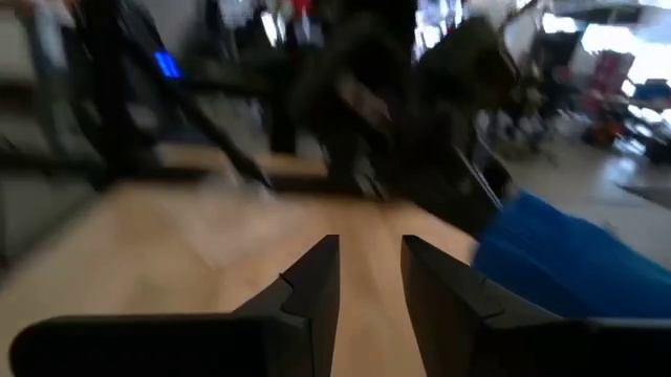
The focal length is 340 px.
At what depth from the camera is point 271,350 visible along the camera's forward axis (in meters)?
0.04

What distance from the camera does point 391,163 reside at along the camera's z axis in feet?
0.63

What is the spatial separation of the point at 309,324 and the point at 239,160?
1.718ft

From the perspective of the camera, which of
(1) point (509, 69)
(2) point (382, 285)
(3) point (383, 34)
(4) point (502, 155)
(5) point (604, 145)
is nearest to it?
(3) point (383, 34)

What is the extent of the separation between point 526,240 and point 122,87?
1.802 ft

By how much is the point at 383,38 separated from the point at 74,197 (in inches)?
21.44

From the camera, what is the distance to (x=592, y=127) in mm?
4841

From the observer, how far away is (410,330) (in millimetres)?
342

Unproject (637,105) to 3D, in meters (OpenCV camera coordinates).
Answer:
(4.081, -1.155, 4.568)

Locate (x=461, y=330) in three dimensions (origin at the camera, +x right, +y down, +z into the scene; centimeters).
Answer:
(2.4, 2.7, 6.4)

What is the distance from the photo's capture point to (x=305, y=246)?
45.8cm

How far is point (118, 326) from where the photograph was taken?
0.114 ft

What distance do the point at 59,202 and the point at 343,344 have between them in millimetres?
458

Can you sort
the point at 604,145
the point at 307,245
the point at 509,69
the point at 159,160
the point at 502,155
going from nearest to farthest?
the point at 509,69 → the point at 307,245 → the point at 159,160 → the point at 502,155 → the point at 604,145

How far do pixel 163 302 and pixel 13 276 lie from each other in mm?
159

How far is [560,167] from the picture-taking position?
4.08 metres

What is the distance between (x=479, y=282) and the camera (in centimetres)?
7.3

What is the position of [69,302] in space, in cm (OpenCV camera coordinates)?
(-25.7, 10.7, 32.1)

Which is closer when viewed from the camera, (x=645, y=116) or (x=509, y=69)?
(x=509, y=69)

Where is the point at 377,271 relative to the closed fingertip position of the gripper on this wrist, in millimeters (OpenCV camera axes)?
(39, 84, 317)

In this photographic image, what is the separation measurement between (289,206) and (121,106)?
293 millimetres

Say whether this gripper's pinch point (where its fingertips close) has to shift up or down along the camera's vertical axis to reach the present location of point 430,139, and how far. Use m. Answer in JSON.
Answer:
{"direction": "up", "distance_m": 0.046}

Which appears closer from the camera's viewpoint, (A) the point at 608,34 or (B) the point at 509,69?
(B) the point at 509,69

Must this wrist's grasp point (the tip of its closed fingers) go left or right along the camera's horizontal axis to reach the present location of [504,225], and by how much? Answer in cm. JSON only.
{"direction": "right", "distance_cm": 7.1}

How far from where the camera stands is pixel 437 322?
0.247 ft

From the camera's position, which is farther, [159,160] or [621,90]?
[621,90]

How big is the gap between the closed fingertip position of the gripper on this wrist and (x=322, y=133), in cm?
8.5
